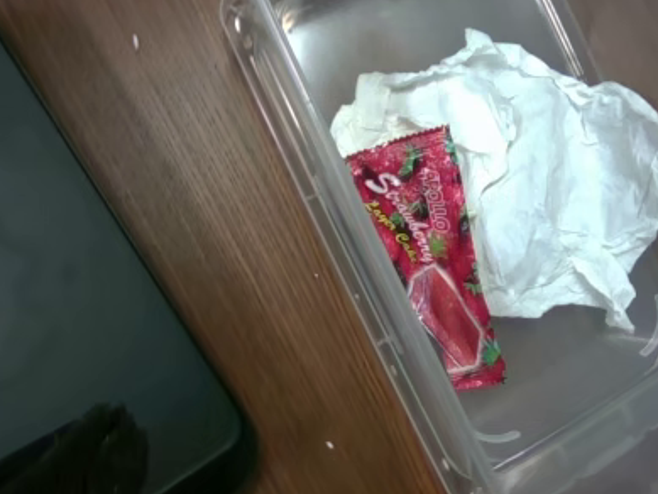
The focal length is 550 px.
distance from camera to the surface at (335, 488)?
29.2 centimeters
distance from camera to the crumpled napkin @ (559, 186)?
28.9 centimeters
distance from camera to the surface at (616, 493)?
25.1 centimeters
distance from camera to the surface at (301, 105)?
19.3 centimeters
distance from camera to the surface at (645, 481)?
24.1 centimeters
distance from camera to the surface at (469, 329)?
27.7 centimeters
